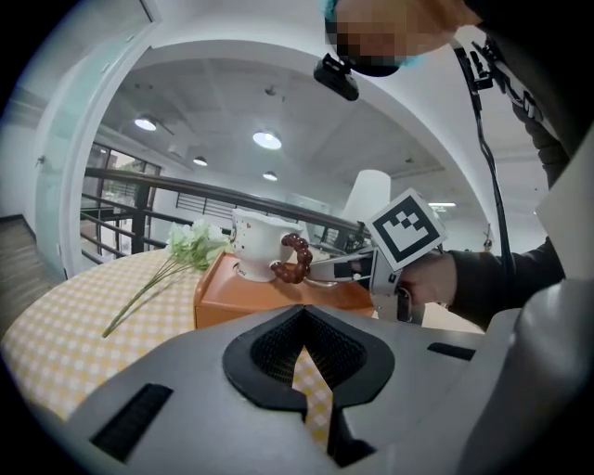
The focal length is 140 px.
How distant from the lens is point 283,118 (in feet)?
8.81

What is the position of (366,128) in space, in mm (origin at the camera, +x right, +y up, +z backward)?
(1462, 2349, -2436)

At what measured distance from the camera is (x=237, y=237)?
0.514ft

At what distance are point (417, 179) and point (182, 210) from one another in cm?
859.9

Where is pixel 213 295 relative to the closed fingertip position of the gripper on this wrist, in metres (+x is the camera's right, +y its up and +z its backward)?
(-0.095, -0.007, -0.012)

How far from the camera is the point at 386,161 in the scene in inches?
130.99

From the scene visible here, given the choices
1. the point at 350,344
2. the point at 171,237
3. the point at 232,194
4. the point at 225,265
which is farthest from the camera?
the point at 232,194

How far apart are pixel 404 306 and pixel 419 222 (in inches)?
4.48

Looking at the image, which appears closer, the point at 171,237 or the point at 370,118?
the point at 171,237

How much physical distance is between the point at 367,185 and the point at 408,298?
0.34 meters

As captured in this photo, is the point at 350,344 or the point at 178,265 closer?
the point at 350,344

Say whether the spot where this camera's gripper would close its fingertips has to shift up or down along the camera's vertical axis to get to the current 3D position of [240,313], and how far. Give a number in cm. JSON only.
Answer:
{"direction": "down", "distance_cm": 2.2}

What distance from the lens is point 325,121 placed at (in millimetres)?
2585

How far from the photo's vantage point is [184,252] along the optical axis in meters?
0.25

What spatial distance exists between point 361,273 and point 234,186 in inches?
245.02

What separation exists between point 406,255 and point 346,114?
3353mm

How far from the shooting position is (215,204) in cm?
538.9

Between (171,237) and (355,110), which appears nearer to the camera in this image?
(171,237)

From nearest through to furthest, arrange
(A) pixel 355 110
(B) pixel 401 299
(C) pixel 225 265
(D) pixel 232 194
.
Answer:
1. (B) pixel 401 299
2. (C) pixel 225 265
3. (D) pixel 232 194
4. (A) pixel 355 110

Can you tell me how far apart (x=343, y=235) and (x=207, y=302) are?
869mm

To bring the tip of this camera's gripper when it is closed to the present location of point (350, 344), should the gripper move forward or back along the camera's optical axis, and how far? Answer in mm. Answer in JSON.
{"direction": "back", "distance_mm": 52}

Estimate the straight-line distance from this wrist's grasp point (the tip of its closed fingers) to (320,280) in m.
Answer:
0.11

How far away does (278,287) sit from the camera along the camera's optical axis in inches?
7.26

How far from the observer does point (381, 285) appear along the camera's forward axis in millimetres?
145

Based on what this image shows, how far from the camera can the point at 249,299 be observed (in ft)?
0.46

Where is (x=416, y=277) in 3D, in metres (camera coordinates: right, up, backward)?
(0.134, -0.048, -0.129)

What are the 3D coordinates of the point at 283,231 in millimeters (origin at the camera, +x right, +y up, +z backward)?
(-17, 5, -155)
